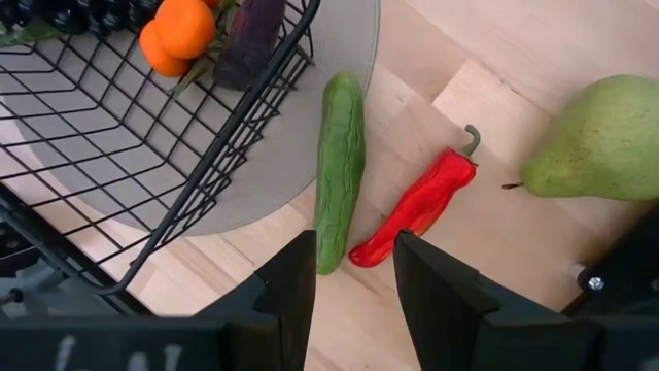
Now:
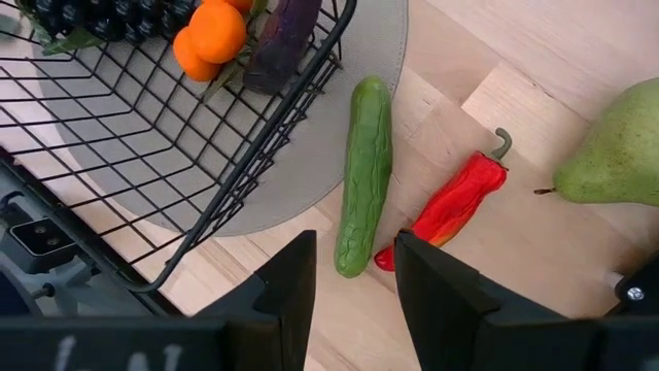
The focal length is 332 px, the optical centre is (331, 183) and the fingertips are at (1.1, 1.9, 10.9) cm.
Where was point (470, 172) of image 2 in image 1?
[441, 168]
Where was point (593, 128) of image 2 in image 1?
[556, 123]
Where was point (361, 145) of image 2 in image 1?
[334, 141]
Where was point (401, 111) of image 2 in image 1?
[373, 108]
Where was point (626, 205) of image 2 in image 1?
[587, 199]
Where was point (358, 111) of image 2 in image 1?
[330, 107]
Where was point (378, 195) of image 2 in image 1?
[350, 191]
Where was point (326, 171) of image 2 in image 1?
[301, 168]
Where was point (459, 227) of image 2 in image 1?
[431, 222]
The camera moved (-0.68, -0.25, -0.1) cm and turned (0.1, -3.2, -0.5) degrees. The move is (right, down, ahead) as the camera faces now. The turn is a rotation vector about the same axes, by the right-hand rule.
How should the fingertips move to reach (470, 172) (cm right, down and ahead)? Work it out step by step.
In image 1: (441, 168)
Lens distortion: small
Corrected for the turn = (441, 168) rotated by (-0.1, 3.2, 0.5) degrees = (462, 169)
Parallax in x = 462 - 470 = -8 px, too small to triangulate
Depth ≈ 24.1 cm
Right of the camera = (x - centre x) × depth / focal length = (470 - 331) × 24.1 / 332 = 10.1 cm
Down from the camera = (y - centre y) × depth / focal length = (172 - 183) × 24.1 / 332 = -0.8 cm
Offset = (right, down, depth) - fingertips = (10.1, -0.8, 24.1) - (1.1, 1.9, 10.9) = (9.0, -2.7, 13.2) cm
Would the fingertips close on that exact spot? no
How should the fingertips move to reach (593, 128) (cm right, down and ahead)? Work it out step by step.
In image 1: (556, 123)
Lens distortion: small
Corrected for the turn = (556, 123) rotated by (-0.1, 3.2, 0.5) degrees = (585, 123)
Parallax in x = 585 - 593 = -8 px, too small to triangulate
Depth ≈ 22.5 cm
Right of the camera ≈ 18.0 cm
Down from the camera ≈ -3.8 cm
Offset = (right, down, depth) - fingertips = (18.0, -3.8, 22.5) - (1.1, 1.9, 10.9) = (16.9, -5.7, 11.6) cm
Would the fingertips close on that exact spot? no
